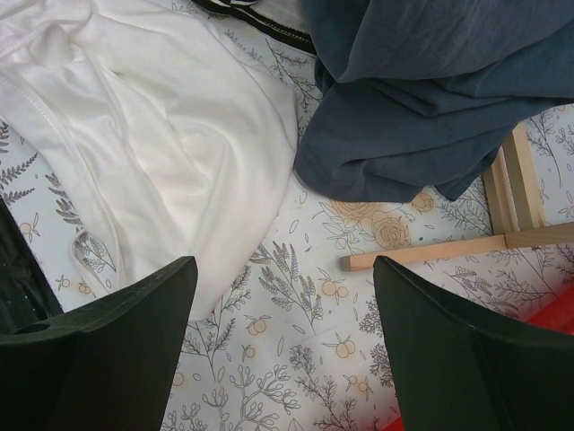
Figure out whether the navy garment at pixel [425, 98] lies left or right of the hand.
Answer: right
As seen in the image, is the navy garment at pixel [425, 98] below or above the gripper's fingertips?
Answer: above
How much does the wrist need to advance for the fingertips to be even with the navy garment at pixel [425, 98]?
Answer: around 14.2 centimetres
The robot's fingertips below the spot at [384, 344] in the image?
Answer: no
